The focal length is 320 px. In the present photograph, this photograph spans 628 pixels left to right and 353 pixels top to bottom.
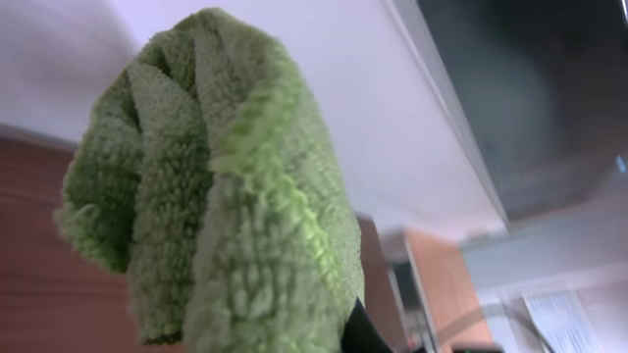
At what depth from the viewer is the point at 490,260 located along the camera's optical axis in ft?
9.791

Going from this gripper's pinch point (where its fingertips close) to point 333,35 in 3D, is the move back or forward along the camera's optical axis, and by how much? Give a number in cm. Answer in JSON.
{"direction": "forward", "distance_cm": 23.5}

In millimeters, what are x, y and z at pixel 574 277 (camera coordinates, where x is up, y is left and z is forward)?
(-856, -2188, 2675)

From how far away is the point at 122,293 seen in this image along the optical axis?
349mm

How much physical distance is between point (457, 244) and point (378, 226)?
126.6 cm

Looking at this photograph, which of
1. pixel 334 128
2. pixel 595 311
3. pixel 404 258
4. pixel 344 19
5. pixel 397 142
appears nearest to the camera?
pixel 344 19

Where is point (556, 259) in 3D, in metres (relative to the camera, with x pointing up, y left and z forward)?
(-0.718, -2.096, 2.751)

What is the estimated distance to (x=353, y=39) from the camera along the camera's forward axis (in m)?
0.337

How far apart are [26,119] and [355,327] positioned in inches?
16.65

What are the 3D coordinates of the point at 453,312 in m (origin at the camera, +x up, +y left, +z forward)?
(-0.661, -0.670, 1.548)

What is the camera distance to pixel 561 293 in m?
2.705

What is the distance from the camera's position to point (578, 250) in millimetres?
2687

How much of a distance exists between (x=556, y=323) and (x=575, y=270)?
478 millimetres

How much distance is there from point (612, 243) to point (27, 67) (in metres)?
3.586

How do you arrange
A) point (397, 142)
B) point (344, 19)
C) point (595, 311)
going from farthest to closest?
1. point (595, 311)
2. point (397, 142)
3. point (344, 19)

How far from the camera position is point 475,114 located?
0.491 metres

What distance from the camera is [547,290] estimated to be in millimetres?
2741

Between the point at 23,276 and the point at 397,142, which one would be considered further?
the point at 397,142

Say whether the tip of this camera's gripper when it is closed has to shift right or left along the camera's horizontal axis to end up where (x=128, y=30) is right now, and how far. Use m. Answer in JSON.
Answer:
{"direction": "left", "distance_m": 0.164}

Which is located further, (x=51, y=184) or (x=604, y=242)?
(x=604, y=242)

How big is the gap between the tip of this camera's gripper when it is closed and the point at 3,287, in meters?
0.329

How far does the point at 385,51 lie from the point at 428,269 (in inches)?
50.76

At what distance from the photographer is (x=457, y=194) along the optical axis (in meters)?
0.930

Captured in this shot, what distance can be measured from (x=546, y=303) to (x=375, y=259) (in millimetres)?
2580

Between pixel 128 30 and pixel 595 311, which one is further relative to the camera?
pixel 595 311

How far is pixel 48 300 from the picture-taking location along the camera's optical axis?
11.61 inches

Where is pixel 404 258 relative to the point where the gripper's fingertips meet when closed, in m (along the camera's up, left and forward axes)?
(-0.305, -0.369, 1.233)
